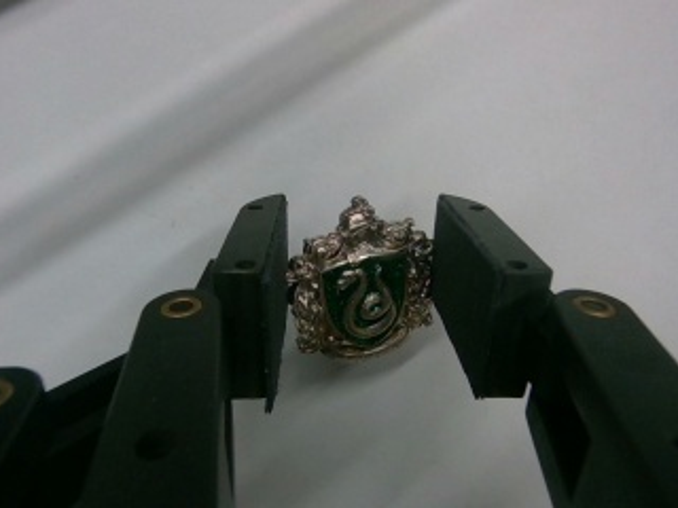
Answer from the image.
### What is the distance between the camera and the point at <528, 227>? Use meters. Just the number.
0.134

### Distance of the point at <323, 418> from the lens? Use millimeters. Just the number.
117

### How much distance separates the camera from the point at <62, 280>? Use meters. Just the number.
0.119

